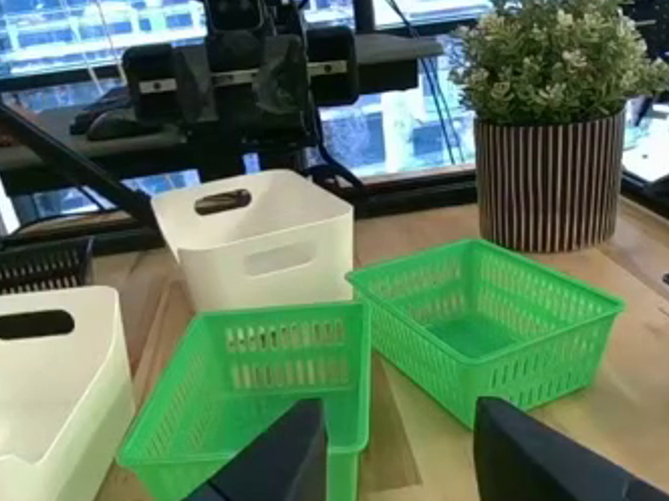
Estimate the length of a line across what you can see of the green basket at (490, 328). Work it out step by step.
Real size ≈ 13.8 cm
Edge pixels: (388, 355), (601, 294)
Size in the image = √((601 - 388)² + (355 - 294)²) = 222 px
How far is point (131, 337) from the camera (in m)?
0.524
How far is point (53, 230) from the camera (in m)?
0.769
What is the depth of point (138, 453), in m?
0.284
